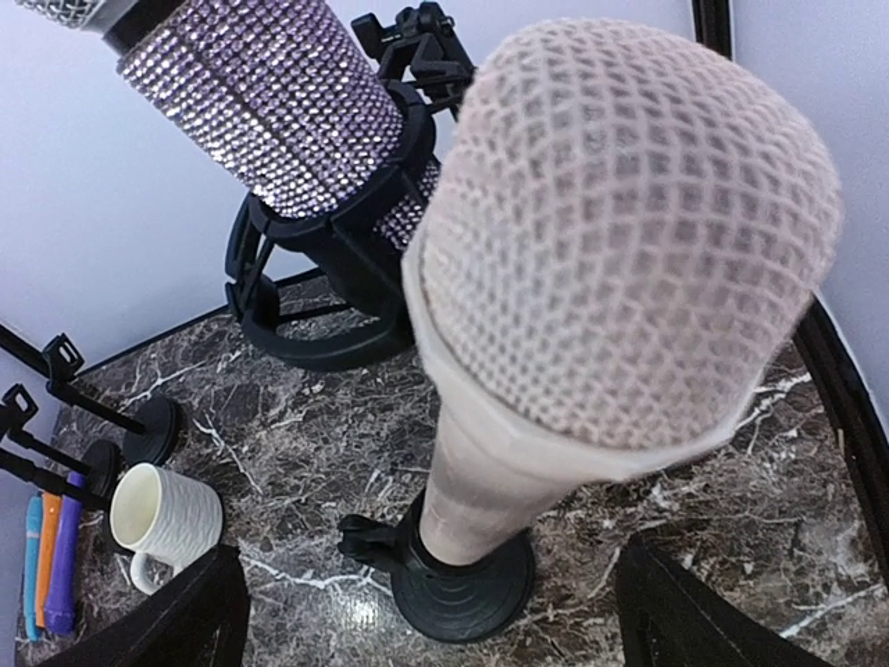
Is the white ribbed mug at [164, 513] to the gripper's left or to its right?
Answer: left
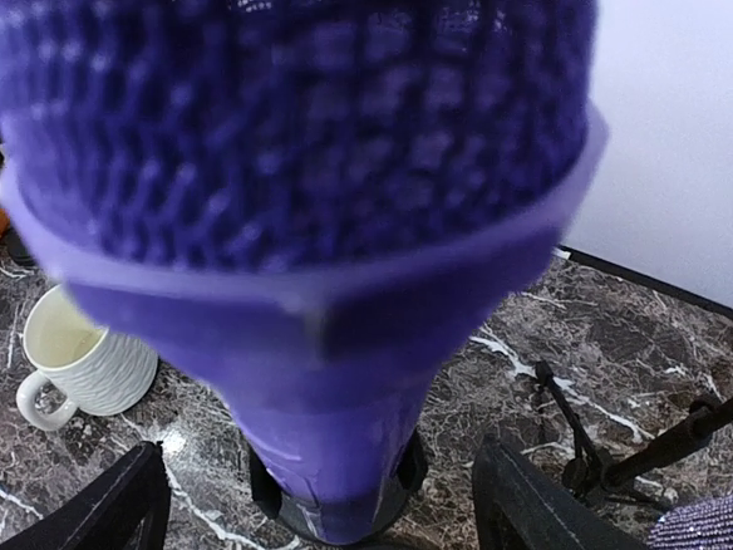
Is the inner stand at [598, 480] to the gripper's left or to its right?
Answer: right
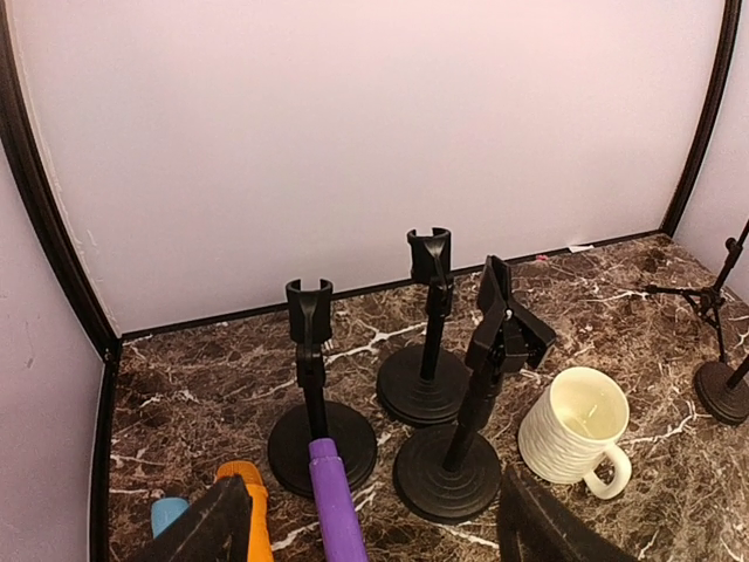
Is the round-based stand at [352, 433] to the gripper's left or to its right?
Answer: left
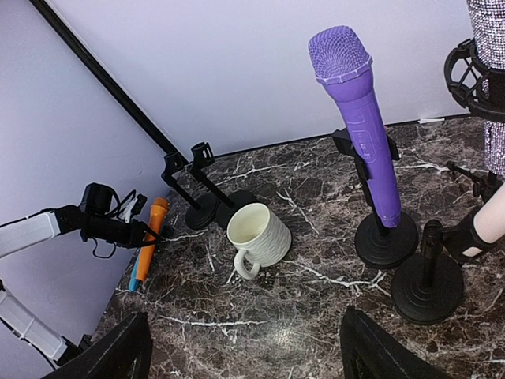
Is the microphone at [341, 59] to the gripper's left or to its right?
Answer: right
